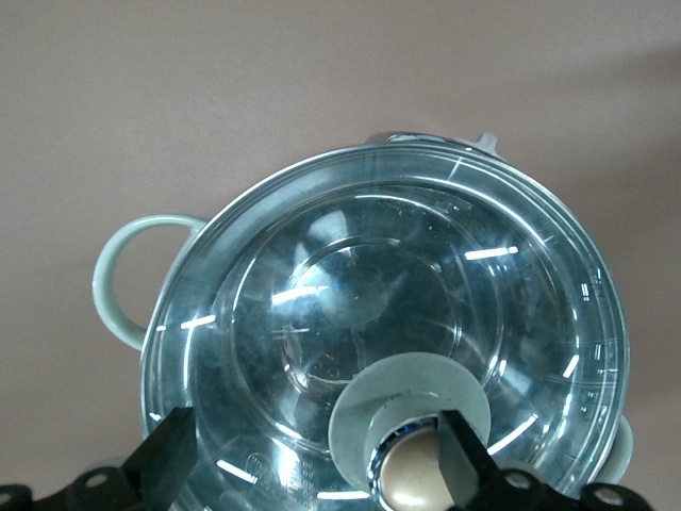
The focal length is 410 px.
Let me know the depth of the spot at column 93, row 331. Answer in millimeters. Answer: Approximately 318 millimeters
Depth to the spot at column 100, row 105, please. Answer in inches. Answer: Approximately 11.6 inches
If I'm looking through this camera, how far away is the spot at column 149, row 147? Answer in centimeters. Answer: Approximately 30.2 centimeters
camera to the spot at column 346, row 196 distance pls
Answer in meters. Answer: Approximately 0.202 meters
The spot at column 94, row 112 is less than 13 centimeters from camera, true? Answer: Nope
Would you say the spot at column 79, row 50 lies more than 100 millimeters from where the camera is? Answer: Yep
